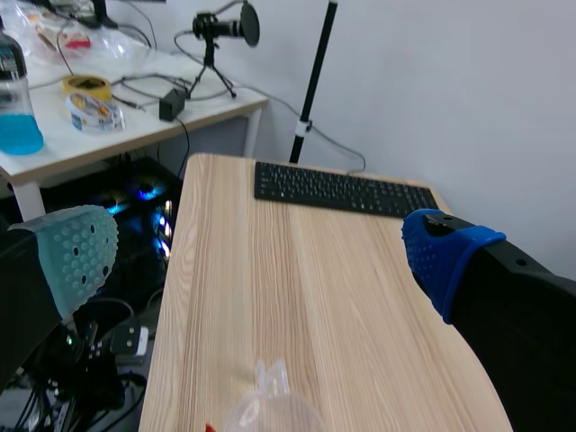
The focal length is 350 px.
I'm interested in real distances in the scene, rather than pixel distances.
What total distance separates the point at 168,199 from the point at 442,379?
818 millimetres

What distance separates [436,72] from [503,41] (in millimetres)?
132

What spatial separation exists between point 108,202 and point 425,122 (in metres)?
0.82

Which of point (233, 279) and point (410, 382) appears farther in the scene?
point (233, 279)

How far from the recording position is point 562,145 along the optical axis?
0.67 m

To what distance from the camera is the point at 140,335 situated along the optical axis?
0.43 meters

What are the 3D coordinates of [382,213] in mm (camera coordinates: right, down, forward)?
(181, -1, 724)

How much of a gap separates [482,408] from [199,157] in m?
0.65

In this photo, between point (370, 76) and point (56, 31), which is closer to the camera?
point (370, 76)

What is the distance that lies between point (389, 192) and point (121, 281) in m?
0.83

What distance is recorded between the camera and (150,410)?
1.213 feet

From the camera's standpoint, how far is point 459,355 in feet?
1.67

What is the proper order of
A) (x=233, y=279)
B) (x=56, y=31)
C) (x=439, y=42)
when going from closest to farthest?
1. (x=233, y=279)
2. (x=439, y=42)
3. (x=56, y=31)

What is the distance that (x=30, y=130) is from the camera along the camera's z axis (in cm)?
61.2

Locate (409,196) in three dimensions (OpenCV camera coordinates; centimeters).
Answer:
(25.6, -3.8, 78.1)

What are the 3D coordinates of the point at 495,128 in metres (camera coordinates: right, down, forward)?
(0.423, -0.180, 0.731)

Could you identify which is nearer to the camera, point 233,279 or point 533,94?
point 233,279

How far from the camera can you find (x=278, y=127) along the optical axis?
1.07m

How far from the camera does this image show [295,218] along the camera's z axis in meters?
0.66

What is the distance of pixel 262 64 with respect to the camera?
100.6 cm

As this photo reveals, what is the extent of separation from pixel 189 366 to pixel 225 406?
6.3 centimetres

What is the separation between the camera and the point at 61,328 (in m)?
0.40

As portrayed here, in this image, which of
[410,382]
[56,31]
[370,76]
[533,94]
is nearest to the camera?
[410,382]
